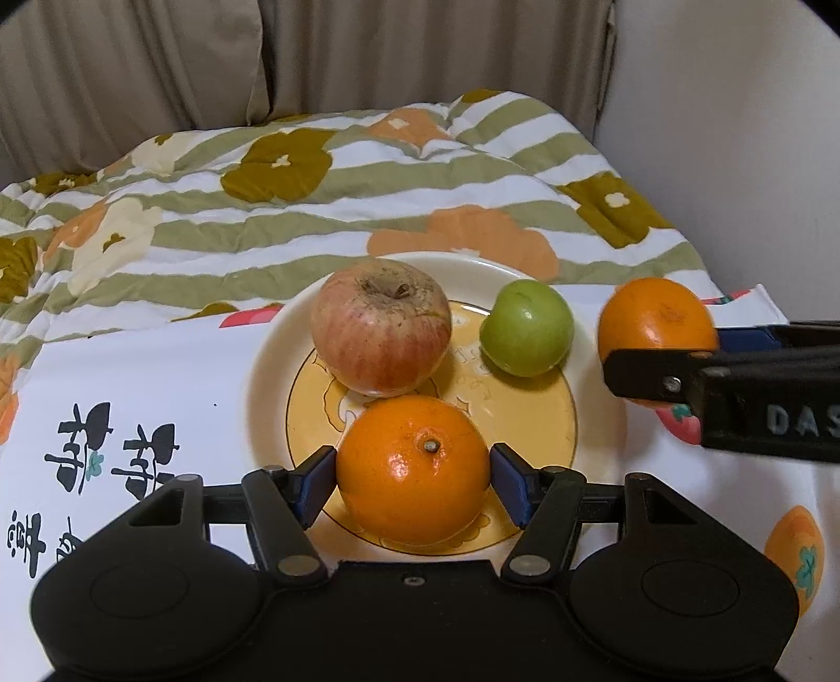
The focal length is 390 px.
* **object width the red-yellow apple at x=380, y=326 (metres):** 0.068
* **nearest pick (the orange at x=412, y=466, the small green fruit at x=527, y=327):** orange
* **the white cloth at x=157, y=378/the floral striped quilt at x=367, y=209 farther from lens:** floral striped quilt
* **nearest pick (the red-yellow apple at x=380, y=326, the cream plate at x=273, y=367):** red-yellow apple
